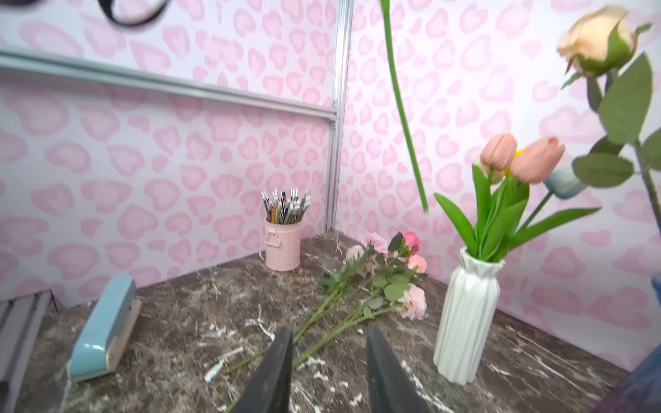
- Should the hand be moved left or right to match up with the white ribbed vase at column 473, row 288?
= right
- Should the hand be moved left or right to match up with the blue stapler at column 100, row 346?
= left
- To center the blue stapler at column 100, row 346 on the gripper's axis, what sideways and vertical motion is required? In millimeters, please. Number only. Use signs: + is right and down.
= [-300, 198]
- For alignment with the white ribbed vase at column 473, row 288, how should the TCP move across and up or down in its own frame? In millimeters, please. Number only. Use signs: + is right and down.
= [190, 138]
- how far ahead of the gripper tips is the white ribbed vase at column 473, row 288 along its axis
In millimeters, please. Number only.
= 167
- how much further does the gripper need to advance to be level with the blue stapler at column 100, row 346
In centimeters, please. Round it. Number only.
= 13
